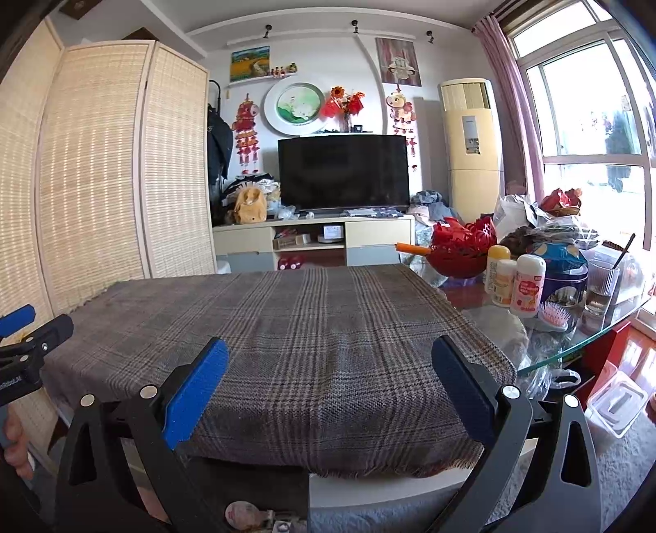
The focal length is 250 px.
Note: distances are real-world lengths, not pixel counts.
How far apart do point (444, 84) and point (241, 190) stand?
73.98 inches

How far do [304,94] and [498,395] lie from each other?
96.69 inches

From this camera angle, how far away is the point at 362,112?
1922mm

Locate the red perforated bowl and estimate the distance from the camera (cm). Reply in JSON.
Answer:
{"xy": [458, 250], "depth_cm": 52.3}

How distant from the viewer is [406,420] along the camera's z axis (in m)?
0.23

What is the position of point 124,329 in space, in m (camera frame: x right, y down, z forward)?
(-0.395, 0.117, 0.366)

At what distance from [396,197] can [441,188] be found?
1.597 feet

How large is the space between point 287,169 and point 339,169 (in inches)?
16.82

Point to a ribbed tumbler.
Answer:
(600, 287)

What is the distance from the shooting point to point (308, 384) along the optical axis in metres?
0.26

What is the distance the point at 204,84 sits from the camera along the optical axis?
1015 mm

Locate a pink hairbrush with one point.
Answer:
(553, 315)

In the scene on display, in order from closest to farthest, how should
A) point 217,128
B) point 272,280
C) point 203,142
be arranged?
point 272,280
point 203,142
point 217,128

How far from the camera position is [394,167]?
1959 millimetres

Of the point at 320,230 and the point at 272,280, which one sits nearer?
the point at 272,280

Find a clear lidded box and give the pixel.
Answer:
[615,402]

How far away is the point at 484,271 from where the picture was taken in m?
0.54

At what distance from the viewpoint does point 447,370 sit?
90 mm

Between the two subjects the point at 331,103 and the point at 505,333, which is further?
the point at 331,103

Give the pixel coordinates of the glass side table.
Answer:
(574, 349)

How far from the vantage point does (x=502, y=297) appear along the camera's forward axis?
39.4 cm

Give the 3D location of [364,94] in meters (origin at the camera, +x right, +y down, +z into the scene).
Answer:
(0.338, -1.592, 1.870)
